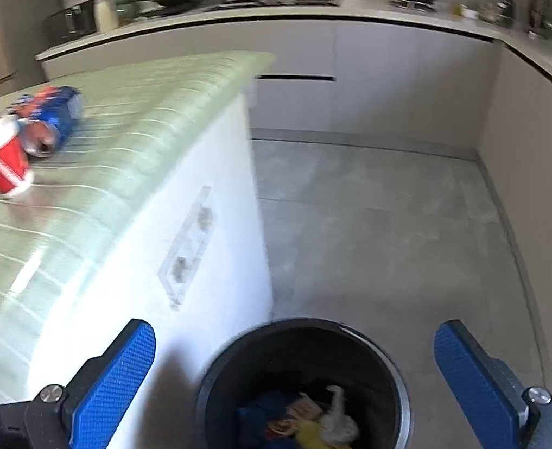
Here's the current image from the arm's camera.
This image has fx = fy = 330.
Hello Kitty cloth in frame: 0
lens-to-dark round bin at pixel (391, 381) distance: 12.6 inches
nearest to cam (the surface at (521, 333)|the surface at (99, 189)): The surface at (99, 189)
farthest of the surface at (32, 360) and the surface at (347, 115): The surface at (347, 115)
